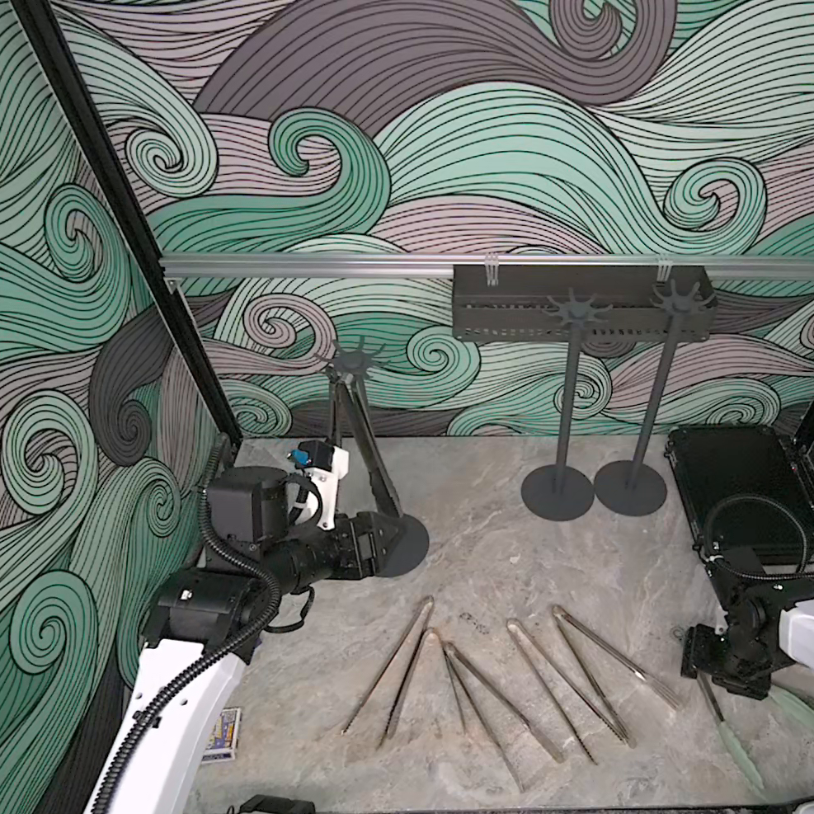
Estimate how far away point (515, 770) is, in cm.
82.6
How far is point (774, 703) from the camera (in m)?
0.883
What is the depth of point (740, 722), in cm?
86.8
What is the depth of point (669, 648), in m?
0.943
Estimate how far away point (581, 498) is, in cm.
114.1
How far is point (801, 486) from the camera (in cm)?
119.8
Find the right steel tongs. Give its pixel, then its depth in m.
(518, 647), 0.942 m
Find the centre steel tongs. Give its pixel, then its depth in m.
(477, 694), 0.896 m
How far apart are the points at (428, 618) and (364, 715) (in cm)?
17.3
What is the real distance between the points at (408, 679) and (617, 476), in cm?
55.3
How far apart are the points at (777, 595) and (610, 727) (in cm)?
35.2
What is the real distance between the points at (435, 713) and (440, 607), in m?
0.177
